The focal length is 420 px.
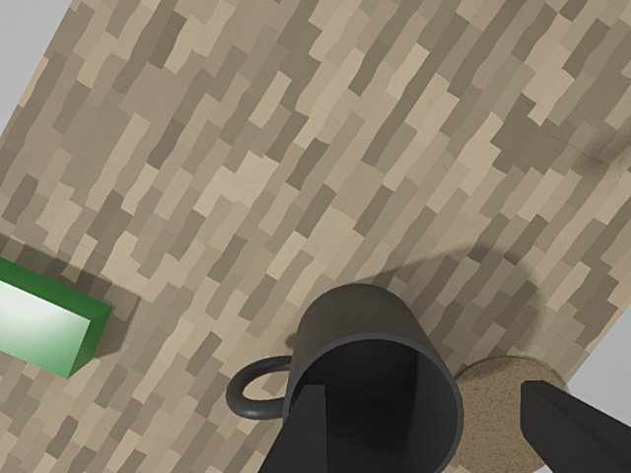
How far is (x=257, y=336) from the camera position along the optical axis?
295 mm

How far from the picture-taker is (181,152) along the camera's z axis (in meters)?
0.279

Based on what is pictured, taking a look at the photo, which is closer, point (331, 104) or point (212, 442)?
point (331, 104)

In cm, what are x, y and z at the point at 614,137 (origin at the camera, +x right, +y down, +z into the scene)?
(19.2, -6.4, 27.1)

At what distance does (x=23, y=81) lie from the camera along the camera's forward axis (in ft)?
0.904

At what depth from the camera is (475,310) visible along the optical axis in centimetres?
28.9

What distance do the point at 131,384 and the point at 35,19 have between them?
25.1 centimetres

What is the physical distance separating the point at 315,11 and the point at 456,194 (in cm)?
14.8

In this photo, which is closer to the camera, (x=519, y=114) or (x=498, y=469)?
(x=519, y=114)

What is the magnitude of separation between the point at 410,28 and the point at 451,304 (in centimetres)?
18.2

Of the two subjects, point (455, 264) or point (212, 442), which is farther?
point (212, 442)

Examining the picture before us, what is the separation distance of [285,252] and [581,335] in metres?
0.210

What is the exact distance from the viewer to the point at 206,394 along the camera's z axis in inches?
11.90

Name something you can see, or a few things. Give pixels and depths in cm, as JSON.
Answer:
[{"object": "block", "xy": [47, 320], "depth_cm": 26.7}, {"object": "coaster", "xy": [497, 415], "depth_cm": 29.5}, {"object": "mug", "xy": [366, 384], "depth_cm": 29.4}]

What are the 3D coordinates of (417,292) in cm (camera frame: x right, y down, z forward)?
(6.9, 3.8, 28.8)

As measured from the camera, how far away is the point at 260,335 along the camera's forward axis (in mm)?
295

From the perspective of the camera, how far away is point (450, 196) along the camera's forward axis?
0.915 feet

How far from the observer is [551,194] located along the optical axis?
0.910 feet
